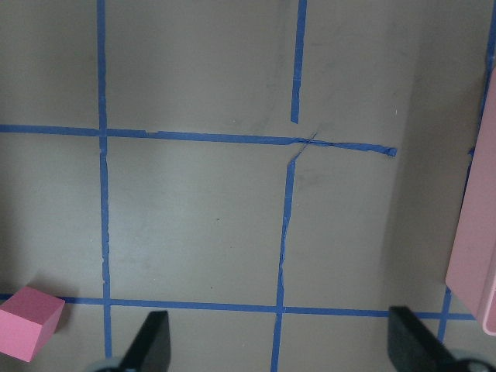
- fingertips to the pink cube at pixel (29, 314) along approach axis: 277 mm
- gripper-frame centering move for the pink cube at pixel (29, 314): left: 292 mm, down: 133 mm
